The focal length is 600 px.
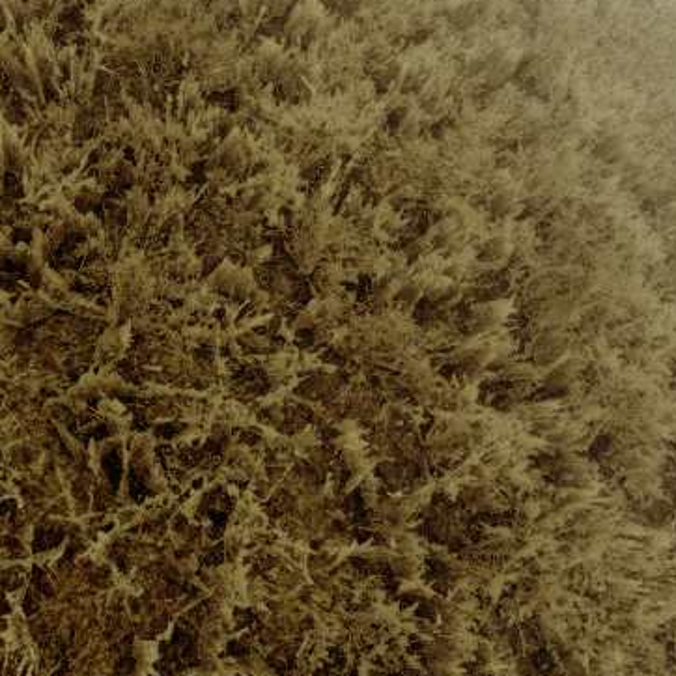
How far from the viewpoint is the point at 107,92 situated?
332cm

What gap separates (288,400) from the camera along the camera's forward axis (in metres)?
3.11

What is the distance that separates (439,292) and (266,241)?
1.08 metres

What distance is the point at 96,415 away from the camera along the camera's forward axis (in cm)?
272

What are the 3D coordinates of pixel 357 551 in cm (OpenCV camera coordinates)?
(7, 97, 297)

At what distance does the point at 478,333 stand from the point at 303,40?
7.79 feet

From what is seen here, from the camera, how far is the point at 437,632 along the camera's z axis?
9.40 feet

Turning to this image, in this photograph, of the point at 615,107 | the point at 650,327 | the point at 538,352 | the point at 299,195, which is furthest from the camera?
the point at 615,107

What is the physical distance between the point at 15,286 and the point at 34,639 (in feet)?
5.02

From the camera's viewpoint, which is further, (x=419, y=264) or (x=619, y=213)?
(x=619, y=213)

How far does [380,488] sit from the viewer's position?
129 inches

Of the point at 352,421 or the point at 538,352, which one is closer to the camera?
the point at 352,421

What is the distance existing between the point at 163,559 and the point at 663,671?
235cm

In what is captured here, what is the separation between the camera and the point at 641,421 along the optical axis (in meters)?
3.75

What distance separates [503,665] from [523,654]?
17 cm

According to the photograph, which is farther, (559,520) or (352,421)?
(352,421)

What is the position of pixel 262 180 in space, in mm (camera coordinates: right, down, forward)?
(-408, -845, 3063)

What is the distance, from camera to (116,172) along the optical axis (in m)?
3.20

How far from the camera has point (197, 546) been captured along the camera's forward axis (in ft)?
9.29

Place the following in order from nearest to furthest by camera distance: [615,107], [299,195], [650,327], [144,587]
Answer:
[144,587], [299,195], [650,327], [615,107]

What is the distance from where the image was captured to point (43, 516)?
2.61m

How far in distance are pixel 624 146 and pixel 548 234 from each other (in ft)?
3.06

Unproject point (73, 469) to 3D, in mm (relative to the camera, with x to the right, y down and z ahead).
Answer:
(-1203, 581, 2706)
